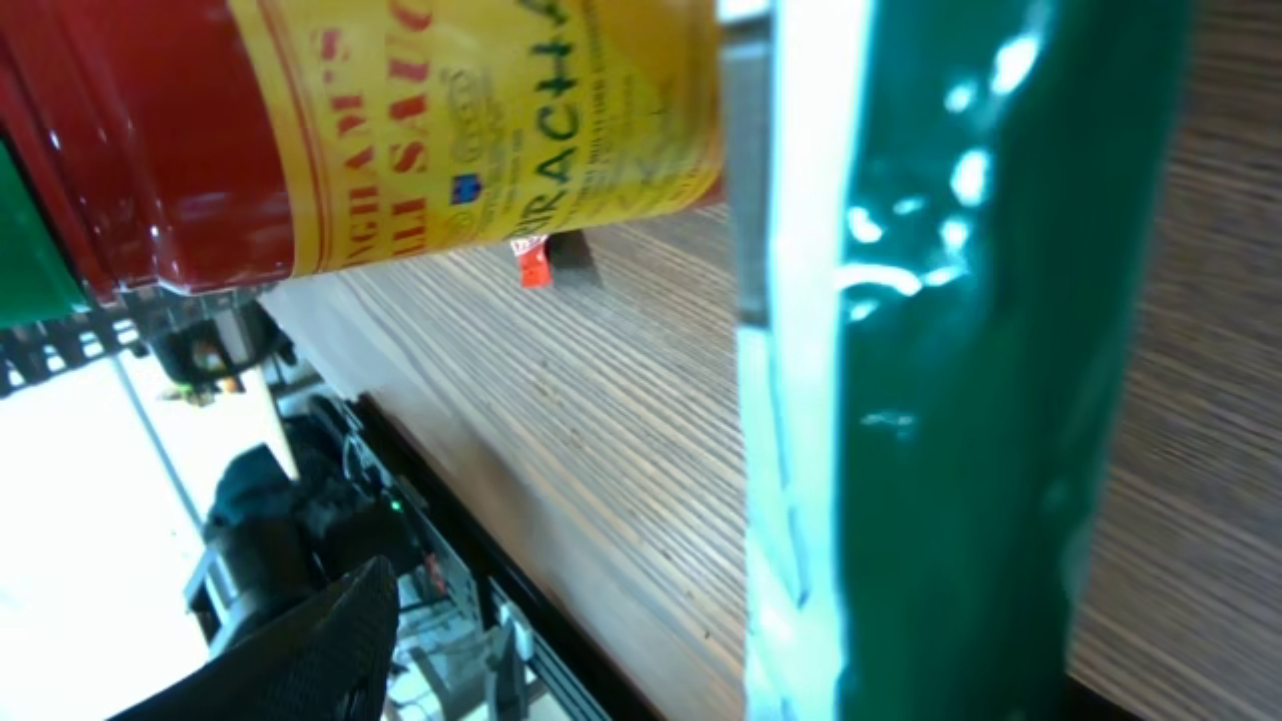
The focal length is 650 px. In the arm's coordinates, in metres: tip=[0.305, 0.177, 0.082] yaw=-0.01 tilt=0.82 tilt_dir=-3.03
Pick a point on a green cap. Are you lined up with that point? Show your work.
Green cap: pixel (43, 297)
Where the gripper would land if lowered vertically: (935, 370)
Offset right in the image ≈ -0.043 m
Offset up in the image ≈ 0.048 m
Image right, in the arm's axes = (cos(yaw), sin(yaw)) = (cos(-0.01), sin(-0.01)) = (1.000, -0.010)
Image up, in the arm's axes = (-sin(yaw), cos(yaw)) = (0.010, 1.000)
Move = offset right × image right + offset up × image up = -0.043 × (1.000, -0.010) + 0.048 × (0.010, 1.000) = (-0.043, 0.048) m
New position = tip + move = (0.305, 0.177) + (-0.043, 0.048) = (0.262, 0.225) m
Distance to move = √((-0.043)² + 0.048²) = 0.064 m
Lined up (within 0.02 m)? 0.064 ≥ 0.02, so no
